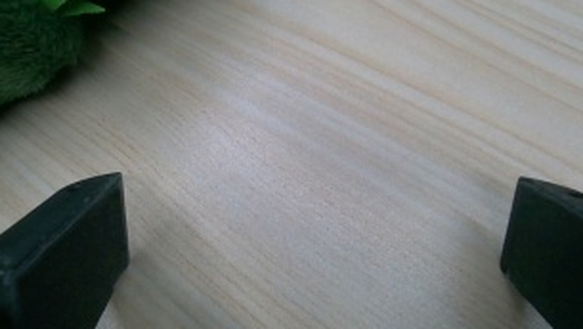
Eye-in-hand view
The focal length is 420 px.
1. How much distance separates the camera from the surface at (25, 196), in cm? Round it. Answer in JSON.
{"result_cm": 10}
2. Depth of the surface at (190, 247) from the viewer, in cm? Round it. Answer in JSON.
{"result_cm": 10}
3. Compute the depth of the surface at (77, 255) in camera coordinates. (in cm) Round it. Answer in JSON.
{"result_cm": 6}
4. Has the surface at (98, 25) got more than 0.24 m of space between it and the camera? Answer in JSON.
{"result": false}
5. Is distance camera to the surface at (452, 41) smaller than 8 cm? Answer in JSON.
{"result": false}
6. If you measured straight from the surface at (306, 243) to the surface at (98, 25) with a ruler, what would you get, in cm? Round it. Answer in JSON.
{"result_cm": 10}
